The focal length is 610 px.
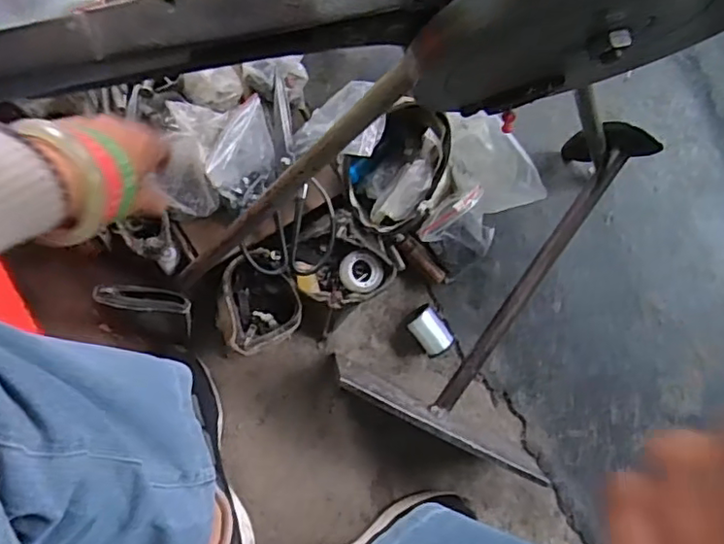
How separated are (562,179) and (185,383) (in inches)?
18.51

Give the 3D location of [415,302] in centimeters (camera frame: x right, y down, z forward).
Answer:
(6.2, 3.5, 70.6)

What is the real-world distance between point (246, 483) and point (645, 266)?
0.528m

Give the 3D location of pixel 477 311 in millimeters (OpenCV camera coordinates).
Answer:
(136, 46, 717)

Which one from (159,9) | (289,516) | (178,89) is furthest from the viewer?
(289,516)

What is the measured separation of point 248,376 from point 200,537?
0.599 ft

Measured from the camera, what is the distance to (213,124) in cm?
56.6

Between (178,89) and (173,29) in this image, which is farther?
(178,89)

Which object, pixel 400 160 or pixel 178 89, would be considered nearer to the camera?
pixel 178 89

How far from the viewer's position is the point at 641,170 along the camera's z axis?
0.718m

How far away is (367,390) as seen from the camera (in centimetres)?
60.5

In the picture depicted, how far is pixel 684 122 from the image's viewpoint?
2.359 ft

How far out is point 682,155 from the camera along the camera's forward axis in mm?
723

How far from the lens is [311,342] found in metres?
0.685

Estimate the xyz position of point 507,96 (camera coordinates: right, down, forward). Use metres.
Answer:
(0.076, -0.092, 0.321)

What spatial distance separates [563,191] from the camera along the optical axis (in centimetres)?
71.1

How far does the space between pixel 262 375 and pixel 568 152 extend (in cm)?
43.2

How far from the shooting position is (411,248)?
68.1 cm

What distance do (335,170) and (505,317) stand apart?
23.1 centimetres

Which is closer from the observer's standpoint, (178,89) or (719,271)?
(178,89)

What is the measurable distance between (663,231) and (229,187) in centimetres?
50.8

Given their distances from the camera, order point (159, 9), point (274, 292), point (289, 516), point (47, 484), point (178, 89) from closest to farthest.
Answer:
point (159, 9)
point (47, 484)
point (178, 89)
point (274, 292)
point (289, 516)

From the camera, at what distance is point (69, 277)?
0.630 metres
